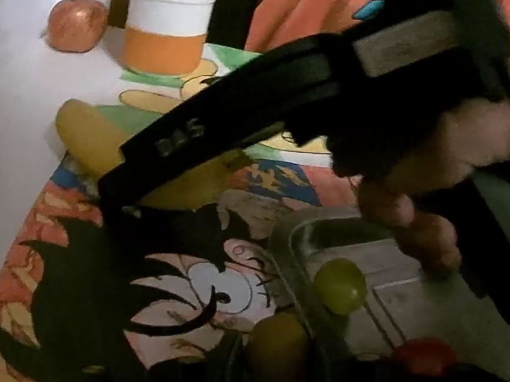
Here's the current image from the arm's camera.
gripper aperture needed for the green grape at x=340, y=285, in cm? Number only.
2.4
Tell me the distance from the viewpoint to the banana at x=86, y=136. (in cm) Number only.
22.3
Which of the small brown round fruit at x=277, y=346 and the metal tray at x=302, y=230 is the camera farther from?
metal tray
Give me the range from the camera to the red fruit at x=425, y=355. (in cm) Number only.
16.7
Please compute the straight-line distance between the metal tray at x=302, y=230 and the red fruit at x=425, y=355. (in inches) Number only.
3.8
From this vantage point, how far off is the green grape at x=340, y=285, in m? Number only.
0.197
